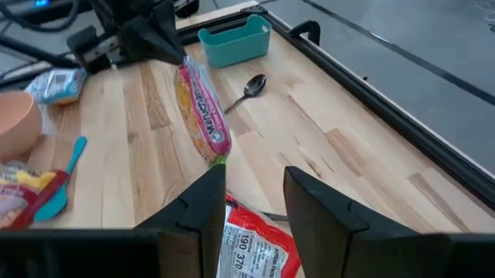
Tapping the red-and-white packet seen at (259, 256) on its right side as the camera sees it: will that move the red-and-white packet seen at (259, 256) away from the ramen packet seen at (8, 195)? No.
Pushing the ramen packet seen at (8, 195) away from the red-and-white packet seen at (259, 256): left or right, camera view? Left.
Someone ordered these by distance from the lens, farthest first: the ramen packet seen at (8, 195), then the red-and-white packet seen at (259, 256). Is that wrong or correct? Correct.
